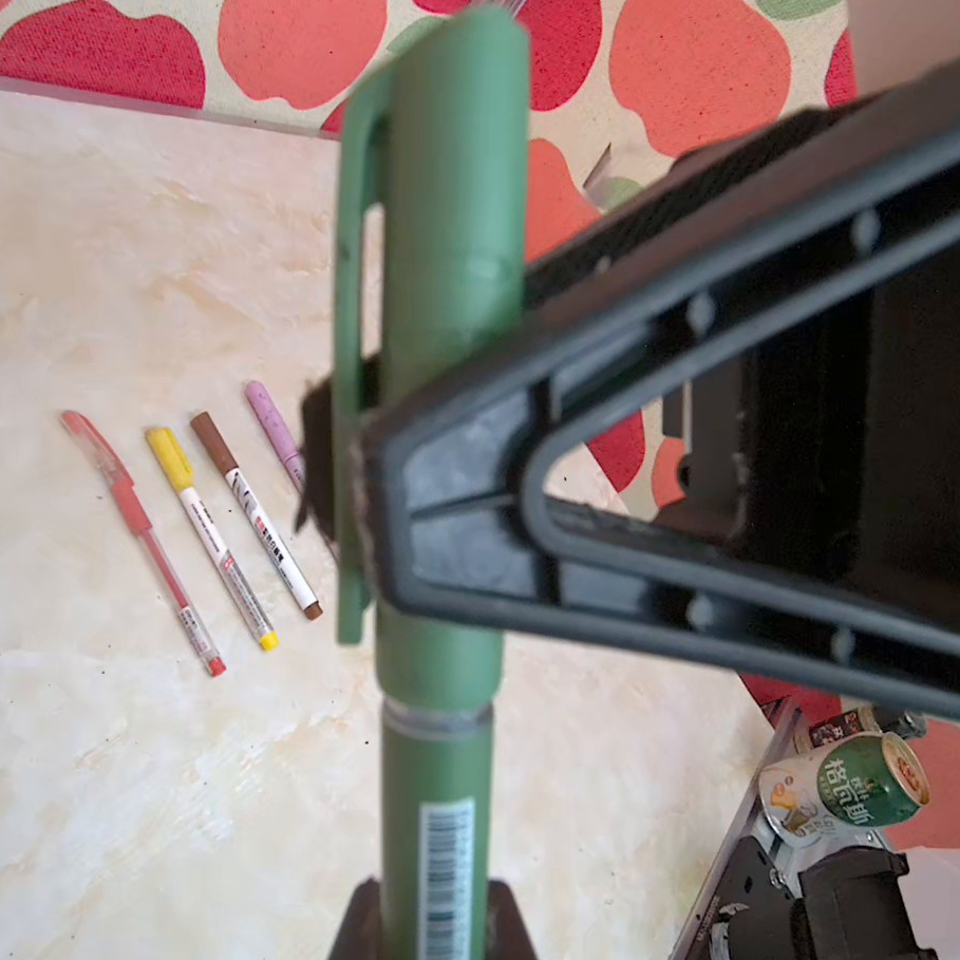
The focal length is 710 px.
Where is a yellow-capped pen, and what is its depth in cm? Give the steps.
Pixel: (164, 445)
Edge pixels: (155, 427), (268, 649)
Apparent size = sqrt((268 - 155)**2 + (649 - 427)**2) = 249 px
Real size ~ 14.0 cm
Distance from the camera = focal length * real size / apparent size = 710 * 14.0 / 249 = 39.9 cm
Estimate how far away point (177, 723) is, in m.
0.354
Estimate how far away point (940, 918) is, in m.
0.378
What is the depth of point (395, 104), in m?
0.061
